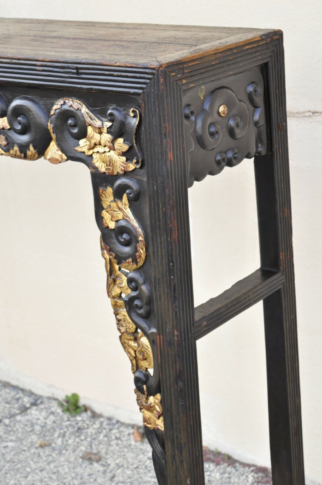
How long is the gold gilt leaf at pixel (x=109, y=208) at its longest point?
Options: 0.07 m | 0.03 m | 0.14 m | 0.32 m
0.07 m

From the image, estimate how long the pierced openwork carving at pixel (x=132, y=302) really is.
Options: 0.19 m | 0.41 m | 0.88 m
0.41 m

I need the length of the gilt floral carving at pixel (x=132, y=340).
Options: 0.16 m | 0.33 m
0.33 m

